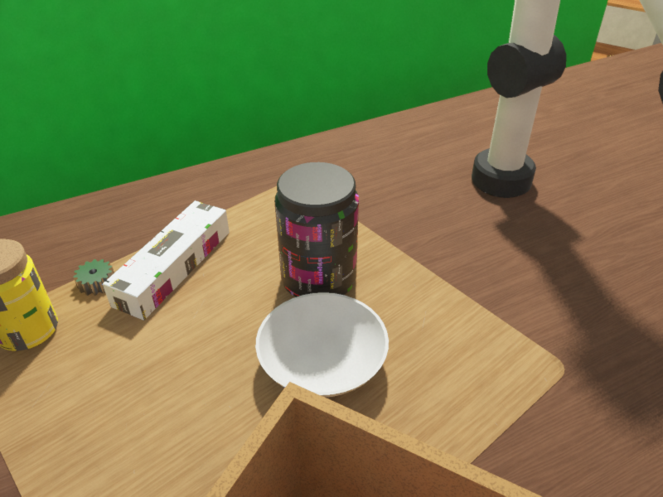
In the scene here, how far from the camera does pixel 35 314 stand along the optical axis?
1.925 ft

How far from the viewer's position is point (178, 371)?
0.586m

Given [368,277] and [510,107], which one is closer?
[368,277]

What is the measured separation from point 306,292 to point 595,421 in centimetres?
30.9

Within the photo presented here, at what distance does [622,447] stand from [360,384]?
0.238 m

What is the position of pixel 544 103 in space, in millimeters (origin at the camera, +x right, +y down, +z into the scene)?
(367, -249, 1016)

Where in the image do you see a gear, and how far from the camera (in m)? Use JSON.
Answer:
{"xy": [93, 277], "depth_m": 0.665}

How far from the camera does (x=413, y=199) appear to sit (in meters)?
0.806

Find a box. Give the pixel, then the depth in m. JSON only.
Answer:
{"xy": [166, 260], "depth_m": 0.657}

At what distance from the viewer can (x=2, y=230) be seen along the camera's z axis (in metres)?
0.759

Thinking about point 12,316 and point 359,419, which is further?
point 12,316

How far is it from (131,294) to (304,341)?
188mm

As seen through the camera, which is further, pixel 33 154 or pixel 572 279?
pixel 33 154

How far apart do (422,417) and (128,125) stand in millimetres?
747

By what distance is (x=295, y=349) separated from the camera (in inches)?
23.67

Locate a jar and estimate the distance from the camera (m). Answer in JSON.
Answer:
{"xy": [317, 229], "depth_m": 0.582}

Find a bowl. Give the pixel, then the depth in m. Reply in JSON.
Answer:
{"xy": [322, 343], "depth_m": 0.607}

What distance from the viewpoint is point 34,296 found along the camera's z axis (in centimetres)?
58.0

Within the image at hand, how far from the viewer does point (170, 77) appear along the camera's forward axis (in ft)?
3.308

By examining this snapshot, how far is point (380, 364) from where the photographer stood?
1.800 ft

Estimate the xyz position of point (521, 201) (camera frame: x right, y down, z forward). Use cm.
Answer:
(25.8, -6.4, 80.0)
